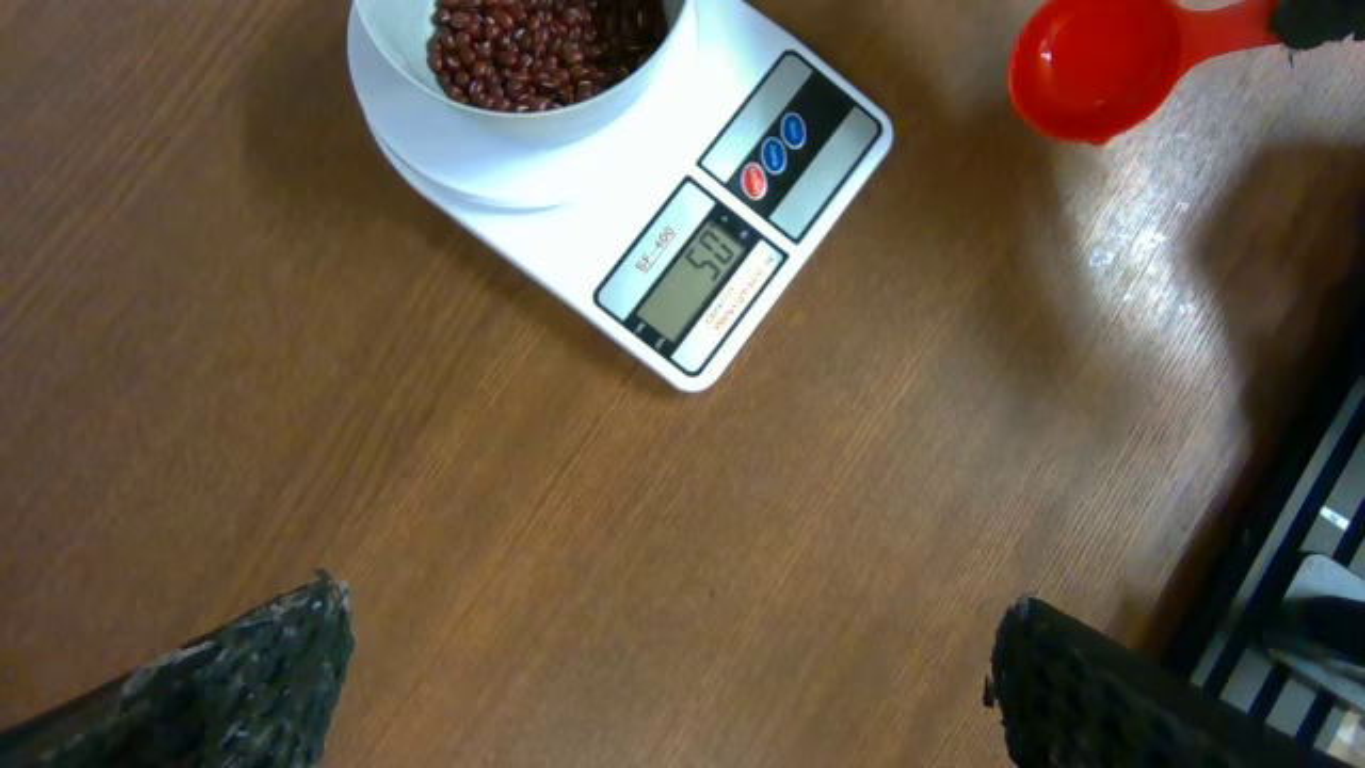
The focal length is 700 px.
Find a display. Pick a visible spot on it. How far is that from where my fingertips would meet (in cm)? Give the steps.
Where the fingertips would meet: at (678, 631), depth ≈ 9.5 cm
Display: at (685, 289), depth ≈ 29.3 cm
Forward = object depth − fingertip depth = 29.3 − 9.5 = 19.8 cm
Right of the fingertips ≈ 0.1 cm
Down from the fingertips ≈ -7.5 cm
Total distance = √(forward² + right² + down²) = √(19.8² + 0.1² + (-7.5)²) = 21.2 cm
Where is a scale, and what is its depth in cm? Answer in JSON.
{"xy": [662, 216], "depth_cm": 29.3}
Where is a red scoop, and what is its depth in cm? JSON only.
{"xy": [1105, 52], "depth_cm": 26.5}
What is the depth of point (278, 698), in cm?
7.9
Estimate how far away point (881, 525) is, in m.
0.301
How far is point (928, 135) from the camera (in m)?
0.322
